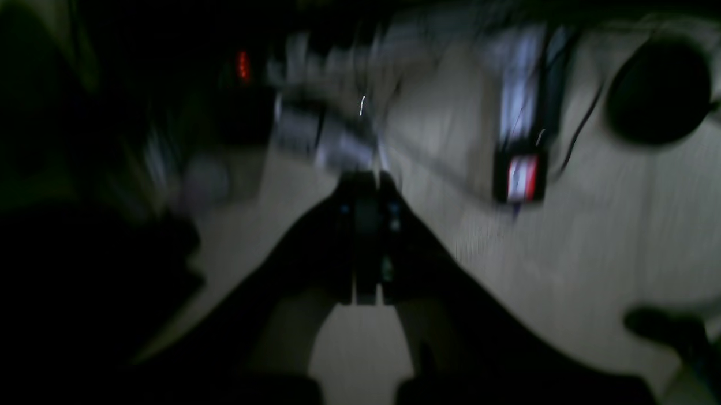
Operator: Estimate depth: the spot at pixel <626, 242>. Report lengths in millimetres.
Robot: Roughly 254 millimetres
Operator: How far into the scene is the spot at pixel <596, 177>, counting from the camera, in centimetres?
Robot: Roughly 23.8 centimetres
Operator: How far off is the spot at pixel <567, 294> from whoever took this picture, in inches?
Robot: Roughly 11.1 inches
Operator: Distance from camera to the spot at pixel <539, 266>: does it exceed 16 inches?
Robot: No
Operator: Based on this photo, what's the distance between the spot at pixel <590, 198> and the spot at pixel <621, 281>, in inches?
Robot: Roughly 3.6 inches
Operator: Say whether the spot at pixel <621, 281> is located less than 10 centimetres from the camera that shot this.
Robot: No
